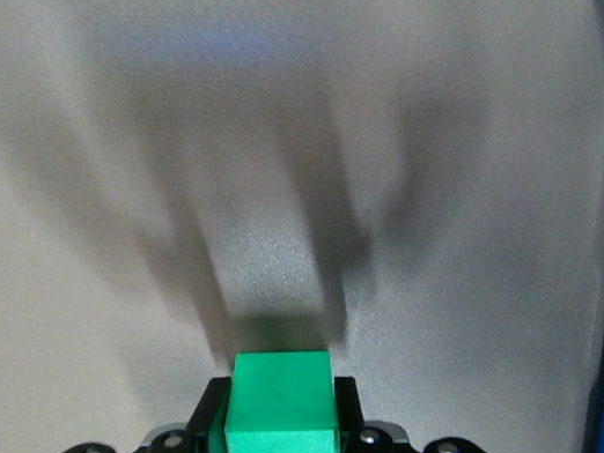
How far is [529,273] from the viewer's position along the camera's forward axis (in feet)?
0.51

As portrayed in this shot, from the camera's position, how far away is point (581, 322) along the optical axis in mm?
167

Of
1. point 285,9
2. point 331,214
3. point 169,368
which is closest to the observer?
point 285,9

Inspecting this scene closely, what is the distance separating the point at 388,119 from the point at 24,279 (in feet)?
0.41

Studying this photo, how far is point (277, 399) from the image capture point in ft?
0.48

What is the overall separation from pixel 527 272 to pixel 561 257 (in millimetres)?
13

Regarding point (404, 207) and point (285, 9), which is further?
point (404, 207)

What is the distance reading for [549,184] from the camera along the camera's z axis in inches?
5.56

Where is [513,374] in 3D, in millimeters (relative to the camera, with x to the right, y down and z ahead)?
(85, 60, 176)

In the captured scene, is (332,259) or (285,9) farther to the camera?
(332,259)

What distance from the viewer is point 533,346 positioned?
170 mm

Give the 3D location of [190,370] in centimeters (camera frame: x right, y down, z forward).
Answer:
(-4.2, 5.4, 16.6)

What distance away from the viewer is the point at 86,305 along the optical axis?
15.2 centimetres

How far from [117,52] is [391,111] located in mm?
76

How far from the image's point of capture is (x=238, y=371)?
155mm

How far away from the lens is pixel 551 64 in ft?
0.41

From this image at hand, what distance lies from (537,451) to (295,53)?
0.657 feet

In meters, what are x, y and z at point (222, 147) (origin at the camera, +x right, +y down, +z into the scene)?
(-0.023, -0.023, 0.131)

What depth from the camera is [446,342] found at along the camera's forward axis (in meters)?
0.17

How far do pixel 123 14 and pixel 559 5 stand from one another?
11.4cm

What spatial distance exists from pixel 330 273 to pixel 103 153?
7.9cm

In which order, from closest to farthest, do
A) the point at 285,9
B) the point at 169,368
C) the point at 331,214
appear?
the point at 285,9
the point at 331,214
the point at 169,368

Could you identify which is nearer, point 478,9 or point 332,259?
point 478,9
